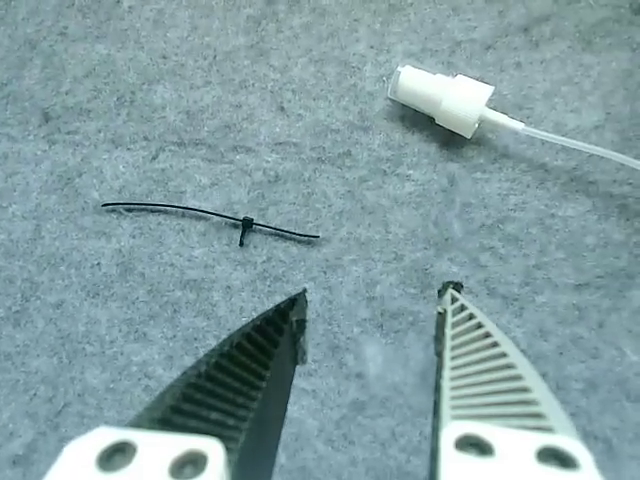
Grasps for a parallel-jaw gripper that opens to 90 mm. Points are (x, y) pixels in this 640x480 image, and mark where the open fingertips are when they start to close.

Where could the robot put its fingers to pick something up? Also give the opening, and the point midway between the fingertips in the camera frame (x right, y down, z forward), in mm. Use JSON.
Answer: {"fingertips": [[445, 159], [491, 77]], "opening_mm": 42, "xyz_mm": [65, -53, 198]}

